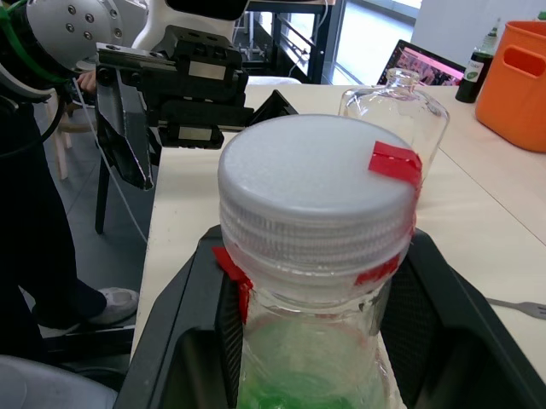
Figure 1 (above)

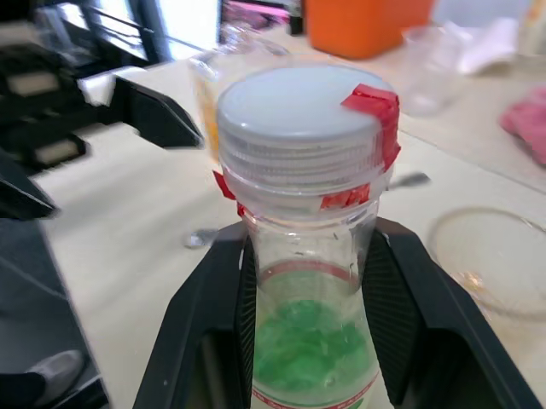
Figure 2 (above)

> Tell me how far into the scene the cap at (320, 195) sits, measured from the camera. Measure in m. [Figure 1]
about 0.056 metres
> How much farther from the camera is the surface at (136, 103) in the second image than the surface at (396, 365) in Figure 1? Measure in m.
0.105 metres
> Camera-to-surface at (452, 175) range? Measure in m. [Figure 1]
about 0.434 metres
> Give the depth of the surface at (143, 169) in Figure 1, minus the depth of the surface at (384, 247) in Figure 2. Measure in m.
0.041 metres
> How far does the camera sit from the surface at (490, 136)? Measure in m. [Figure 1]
about 0.544 metres
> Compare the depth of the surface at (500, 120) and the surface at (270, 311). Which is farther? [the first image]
the surface at (500, 120)
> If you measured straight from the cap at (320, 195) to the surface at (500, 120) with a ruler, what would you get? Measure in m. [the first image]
about 0.595 metres
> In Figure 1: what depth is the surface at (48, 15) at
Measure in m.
about 0.220 metres
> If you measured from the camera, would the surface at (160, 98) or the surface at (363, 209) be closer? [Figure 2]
the surface at (363, 209)
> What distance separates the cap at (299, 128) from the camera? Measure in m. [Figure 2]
about 0.062 metres
